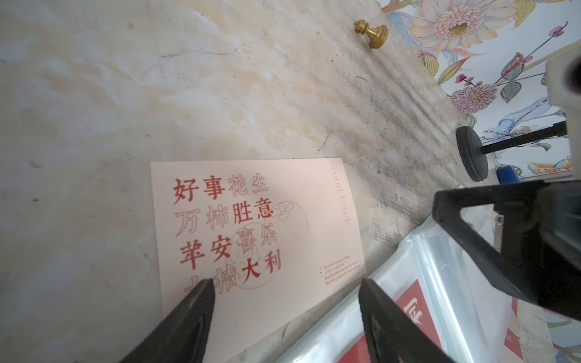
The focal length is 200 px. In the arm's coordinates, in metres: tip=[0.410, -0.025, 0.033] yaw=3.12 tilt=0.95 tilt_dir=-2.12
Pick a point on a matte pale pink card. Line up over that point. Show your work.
Matte pale pink card: at (257, 233)
Where the gripper would land: (262, 284)
Error right in the picture ≈ -0.005 m
Error up in the picture ≈ 0.027 m
Picture right, in the arm's axes = (cos(yaw), sin(yaw)) = (cos(3.12), sin(3.12)) = (-1.000, 0.022)
Picture up, in the arm's axes = (-sin(yaw), cos(yaw)) = (-0.022, -1.000)
Move = error right × picture right + error up × picture up = -0.005 × (-1.000, 0.022) + 0.027 × (-0.022, -1.000) = (0.004, -0.027) m
Target = tip + move = (0.410, -0.025) + (0.004, -0.027) = (0.414, -0.052) m
Length of the move = √(0.004² + (-0.027)²) = 0.027 m
Lined up before the move (within 0.02 m)? 0.027 ≥ 0.02, so no
